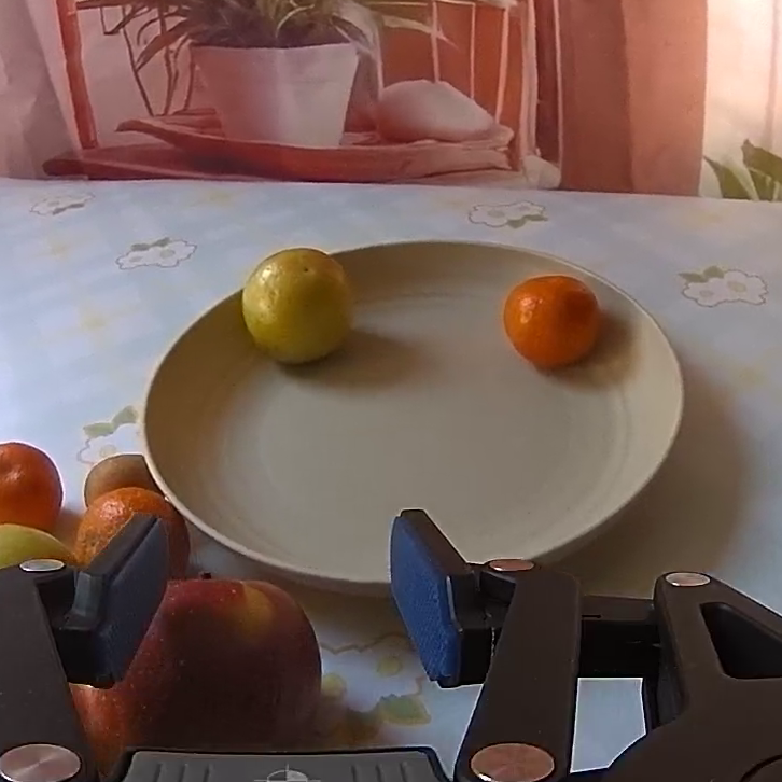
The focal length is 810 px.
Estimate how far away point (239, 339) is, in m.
0.344
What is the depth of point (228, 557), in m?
0.262
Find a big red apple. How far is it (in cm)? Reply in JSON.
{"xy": [246, 644], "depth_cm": 15.1}
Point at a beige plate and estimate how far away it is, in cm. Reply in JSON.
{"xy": [293, 464], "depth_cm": 29.2}
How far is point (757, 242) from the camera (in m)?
0.375
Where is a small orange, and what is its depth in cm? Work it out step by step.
Pixel: (550, 319)
Opposite edges: (552, 275), (552, 368)
Span in pixels = 368 - 275 = 93 px
Actual span: about 3.7 cm
Depth = focal length * actual span / span in pixels = 810 * 3.7 / 93 = 32.2 cm
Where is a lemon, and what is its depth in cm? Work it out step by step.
Pixel: (299, 309)
Opposite edges: (284, 251), (311, 361)
Span in pixels = sqrt((311 - 284)^2 + (361 - 251)^2) = 113 px
Actual span: about 4.6 cm
Depth = focal length * actual span / span in pixels = 810 * 4.6 / 113 = 33.0 cm
